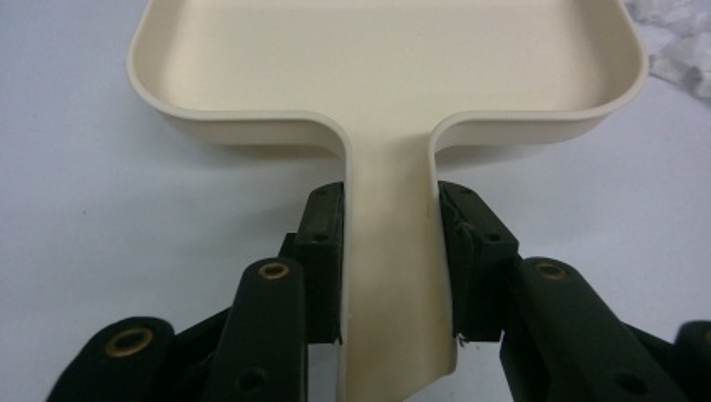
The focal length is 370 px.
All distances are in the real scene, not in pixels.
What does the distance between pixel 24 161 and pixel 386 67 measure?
0.525 feet

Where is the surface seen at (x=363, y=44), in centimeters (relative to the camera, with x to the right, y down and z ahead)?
(0.3, -6.3, 14.5)

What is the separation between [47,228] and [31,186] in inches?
0.89

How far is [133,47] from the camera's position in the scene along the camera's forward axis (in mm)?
108

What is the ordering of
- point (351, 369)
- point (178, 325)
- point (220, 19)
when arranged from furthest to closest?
point (220, 19), point (178, 325), point (351, 369)

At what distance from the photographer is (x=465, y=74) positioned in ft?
0.438

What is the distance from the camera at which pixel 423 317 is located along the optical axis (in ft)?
0.296

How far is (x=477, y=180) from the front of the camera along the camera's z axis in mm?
159

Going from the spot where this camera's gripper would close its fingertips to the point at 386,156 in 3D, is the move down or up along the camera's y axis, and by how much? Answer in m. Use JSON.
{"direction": "up", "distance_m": 0.022}

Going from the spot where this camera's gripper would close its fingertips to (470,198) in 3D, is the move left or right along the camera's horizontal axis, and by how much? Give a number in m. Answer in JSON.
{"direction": "right", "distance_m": 0.018}

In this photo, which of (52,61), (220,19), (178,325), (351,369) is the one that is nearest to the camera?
(351,369)

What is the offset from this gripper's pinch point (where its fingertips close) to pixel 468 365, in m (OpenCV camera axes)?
(0.030, 0.051, 0.015)

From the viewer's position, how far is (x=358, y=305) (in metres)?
0.094

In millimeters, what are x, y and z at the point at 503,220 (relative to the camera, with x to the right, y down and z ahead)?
(62, 8, 152)

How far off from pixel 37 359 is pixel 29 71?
0.138 meters

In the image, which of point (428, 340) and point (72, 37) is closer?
point (428, 340)

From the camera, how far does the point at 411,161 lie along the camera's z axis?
0.377 feet

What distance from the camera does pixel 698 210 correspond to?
15.7 centimetres

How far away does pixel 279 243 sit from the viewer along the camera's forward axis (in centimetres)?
14.5

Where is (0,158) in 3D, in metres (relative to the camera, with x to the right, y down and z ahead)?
(-0.154, -0.019, 0.157)

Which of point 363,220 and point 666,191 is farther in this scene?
point 666,191

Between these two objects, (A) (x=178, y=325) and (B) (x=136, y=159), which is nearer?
(A) (x=178, y=325)

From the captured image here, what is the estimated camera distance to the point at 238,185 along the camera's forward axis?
0.155 metres

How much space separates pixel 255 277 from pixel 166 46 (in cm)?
11.1

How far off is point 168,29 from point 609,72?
0.513 feet

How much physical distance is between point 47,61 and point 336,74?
0.153m

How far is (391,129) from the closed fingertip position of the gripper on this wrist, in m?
0.033
